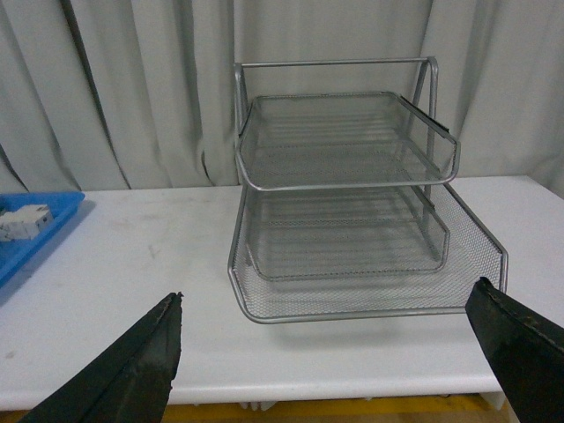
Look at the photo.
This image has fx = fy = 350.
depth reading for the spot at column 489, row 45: 56.8 centimetres
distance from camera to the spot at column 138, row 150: 68.9 centimetres
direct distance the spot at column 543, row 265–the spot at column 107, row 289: 62.0 centimetres
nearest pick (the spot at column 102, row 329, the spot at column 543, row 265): The spot at column 102, row 329
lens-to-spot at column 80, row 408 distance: 6.0 centimetres
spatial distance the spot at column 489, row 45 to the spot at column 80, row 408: 70.3 centimetres
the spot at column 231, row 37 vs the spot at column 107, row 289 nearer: The spot at column 107, row 289
